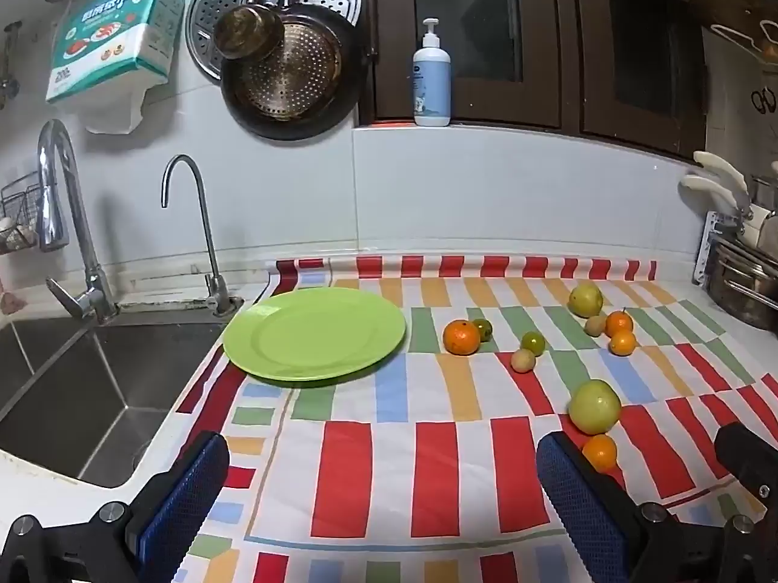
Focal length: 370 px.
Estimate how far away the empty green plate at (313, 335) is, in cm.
44.2
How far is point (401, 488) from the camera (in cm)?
26.3
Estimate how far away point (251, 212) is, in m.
0.59
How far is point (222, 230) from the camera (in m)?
0.60
